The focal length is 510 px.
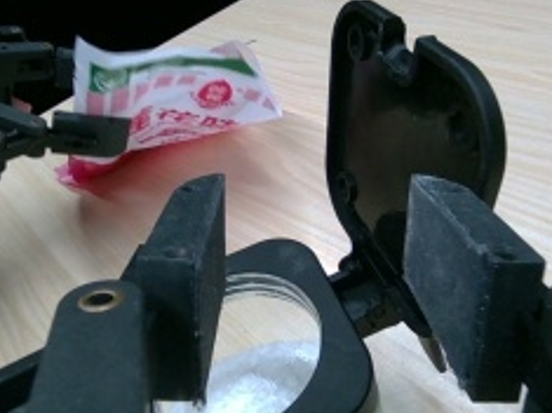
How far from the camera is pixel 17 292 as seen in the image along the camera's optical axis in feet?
1.070

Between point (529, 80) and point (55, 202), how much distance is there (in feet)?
1.181

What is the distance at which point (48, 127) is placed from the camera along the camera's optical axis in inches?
10.23

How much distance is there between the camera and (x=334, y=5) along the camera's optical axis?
53.6cm

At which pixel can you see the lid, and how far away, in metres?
(412,113), 0.117 metres

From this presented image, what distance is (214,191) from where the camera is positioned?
9.5 centimetres

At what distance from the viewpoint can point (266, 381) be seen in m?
0.157

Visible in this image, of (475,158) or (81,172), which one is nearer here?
(475,158)

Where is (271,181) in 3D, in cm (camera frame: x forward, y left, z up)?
(34.4, 0.3, 1.7)

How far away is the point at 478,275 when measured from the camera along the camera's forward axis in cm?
7.1

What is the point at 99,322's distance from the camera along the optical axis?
0.210 feet

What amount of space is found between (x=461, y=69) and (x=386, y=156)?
0.135ft

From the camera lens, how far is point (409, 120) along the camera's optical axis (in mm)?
119

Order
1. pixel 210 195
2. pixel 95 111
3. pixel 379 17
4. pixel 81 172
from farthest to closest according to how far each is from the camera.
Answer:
pixel 81 172 > pixel 95 111 > pixel 379 17 > pixel 210 195

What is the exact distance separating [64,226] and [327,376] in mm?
279

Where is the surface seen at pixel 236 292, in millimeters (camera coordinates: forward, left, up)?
(186, 14, -31)

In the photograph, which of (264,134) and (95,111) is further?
(264,134)

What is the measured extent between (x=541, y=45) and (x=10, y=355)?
0.420 m

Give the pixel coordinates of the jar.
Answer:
(254, 390)
